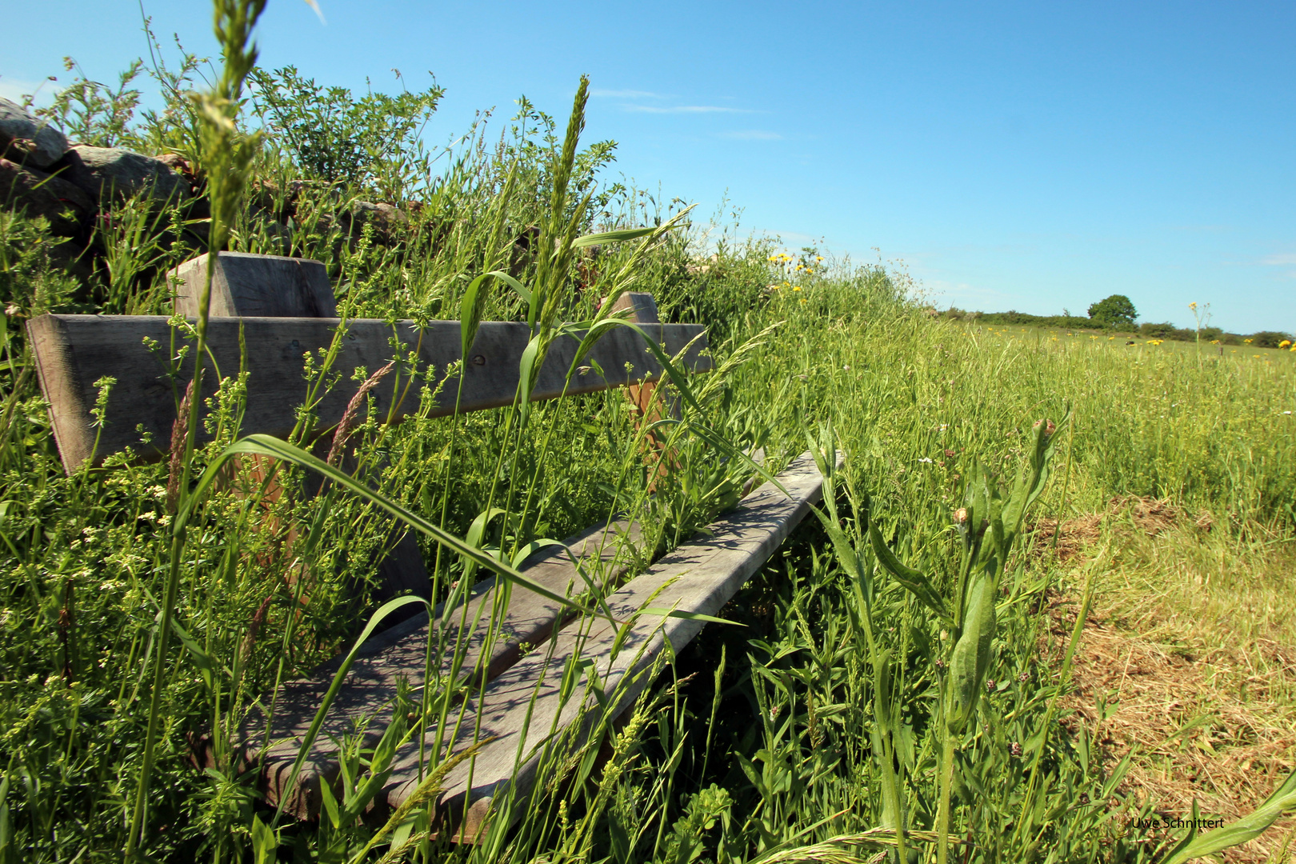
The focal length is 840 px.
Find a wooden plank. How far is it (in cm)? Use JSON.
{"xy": [282, 372], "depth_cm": 106.1}
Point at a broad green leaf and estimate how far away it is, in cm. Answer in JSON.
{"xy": [971, 653], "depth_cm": 62.3}
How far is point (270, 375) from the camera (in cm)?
104.7
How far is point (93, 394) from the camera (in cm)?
87.4
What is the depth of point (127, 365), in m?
0.902
